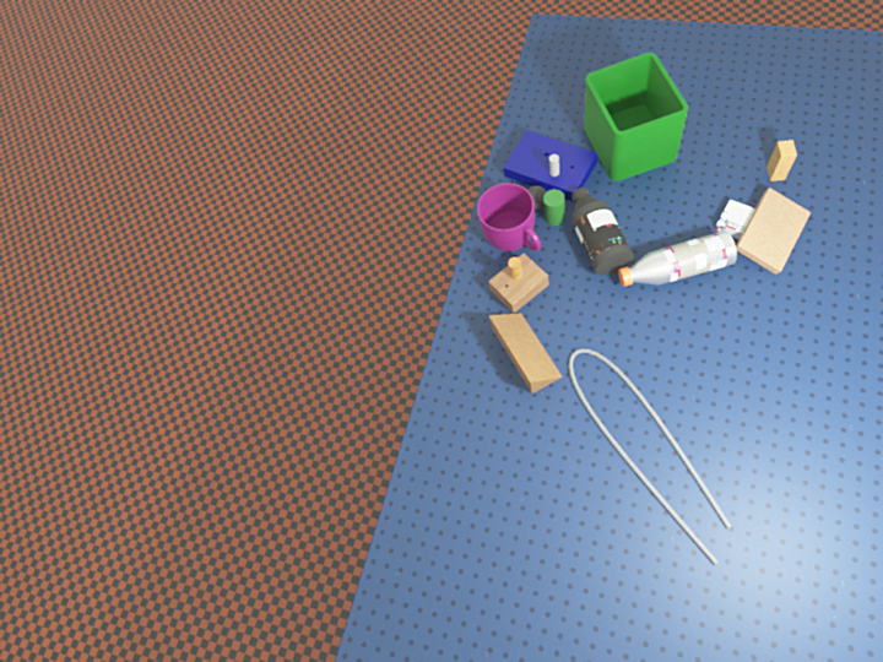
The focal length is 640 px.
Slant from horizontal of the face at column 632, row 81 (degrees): 90 degrees
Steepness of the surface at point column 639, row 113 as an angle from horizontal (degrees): 1 degree
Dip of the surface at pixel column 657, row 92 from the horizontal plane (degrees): 90 degrees
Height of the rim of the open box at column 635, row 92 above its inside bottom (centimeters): 12.0 cm
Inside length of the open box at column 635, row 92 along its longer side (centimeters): 13.8 cm
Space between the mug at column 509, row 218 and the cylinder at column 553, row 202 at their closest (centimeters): 2.0 cm
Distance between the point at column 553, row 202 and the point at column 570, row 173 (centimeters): 9.6 cm
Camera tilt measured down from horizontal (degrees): 64 degrees
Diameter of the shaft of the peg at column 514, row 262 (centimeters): 2.1 cm
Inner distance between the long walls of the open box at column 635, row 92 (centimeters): 11.6 cm
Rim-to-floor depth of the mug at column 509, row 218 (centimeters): 7.5 cm
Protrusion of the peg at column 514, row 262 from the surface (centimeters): 4.1 cm
